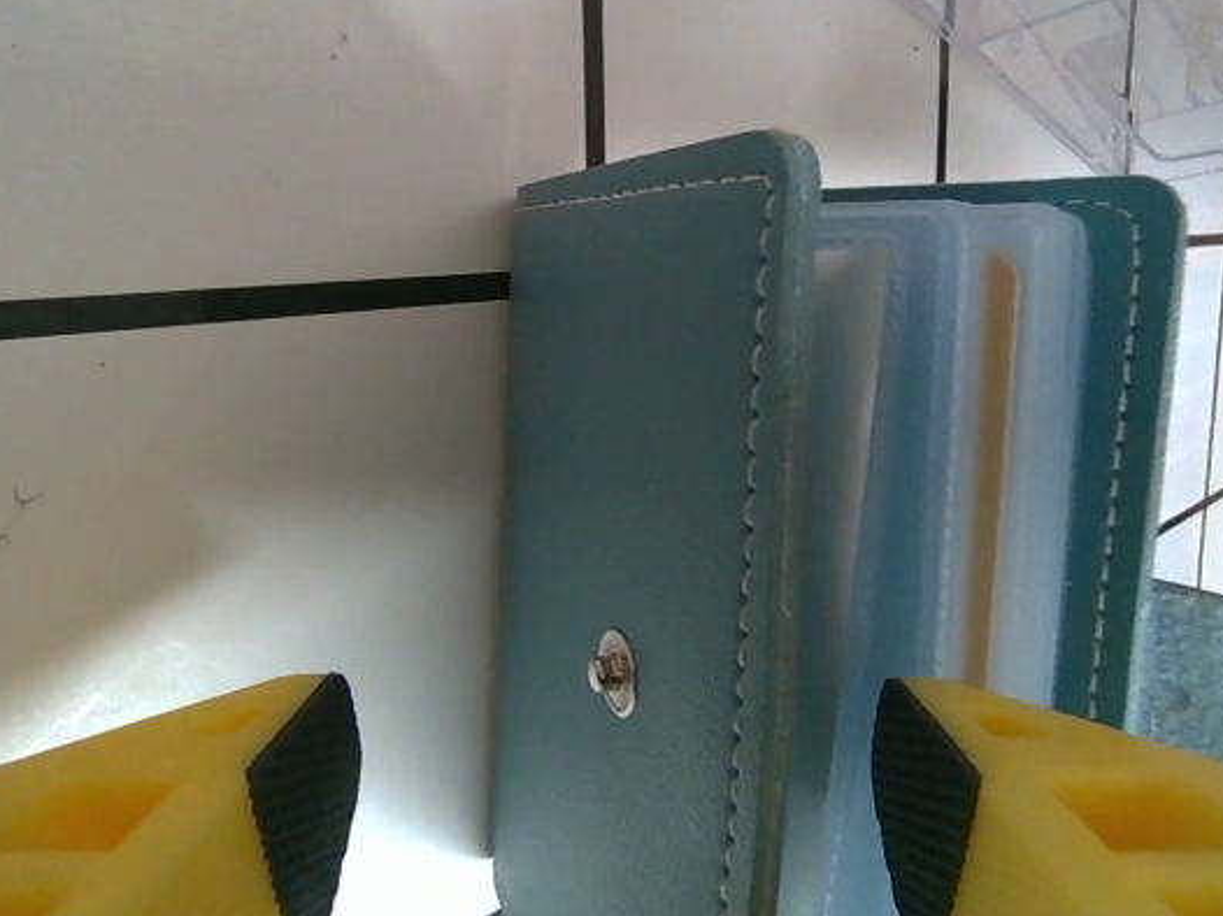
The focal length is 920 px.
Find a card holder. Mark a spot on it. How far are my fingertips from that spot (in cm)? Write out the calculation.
Where the fingertips would meet: pixel (616, 719), depth ≈ 9.4 cm
Card holder: pixel (763, 366), depth ≈ 8.1 cm
Forward = object depth - fingertip depth = 8.1 - 9.4 = -1.3 cm
Right of the fingertips ≈ 1.3 cm
Down from the fingertips ≈ -3.6 cm
Distance = sqrt(forward^2 + right^2 + down^2) = sqrt((-1.3)^2 + 1.3^2 + (-3.6)^2) = 4.0 cm
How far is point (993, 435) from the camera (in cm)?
9.7
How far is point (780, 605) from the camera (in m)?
0.080
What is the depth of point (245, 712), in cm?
8.1
